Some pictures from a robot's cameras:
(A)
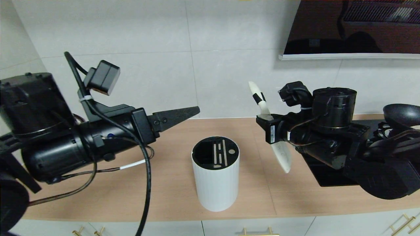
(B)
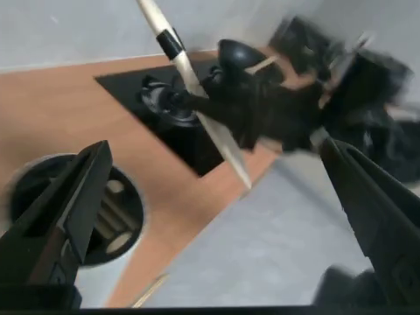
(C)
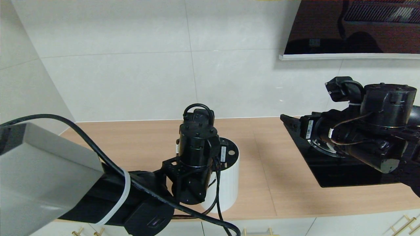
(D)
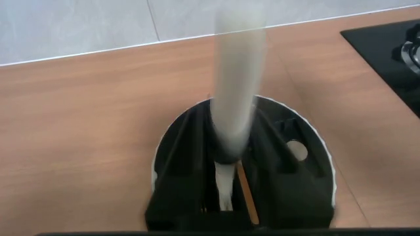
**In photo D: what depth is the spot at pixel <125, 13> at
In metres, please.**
0.581

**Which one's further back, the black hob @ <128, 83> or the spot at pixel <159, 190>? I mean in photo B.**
black hob @ <128, 83>

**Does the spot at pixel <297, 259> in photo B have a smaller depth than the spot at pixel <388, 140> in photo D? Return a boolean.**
False

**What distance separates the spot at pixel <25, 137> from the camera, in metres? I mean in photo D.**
0.449

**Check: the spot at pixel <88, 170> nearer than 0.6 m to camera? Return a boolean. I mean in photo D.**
True

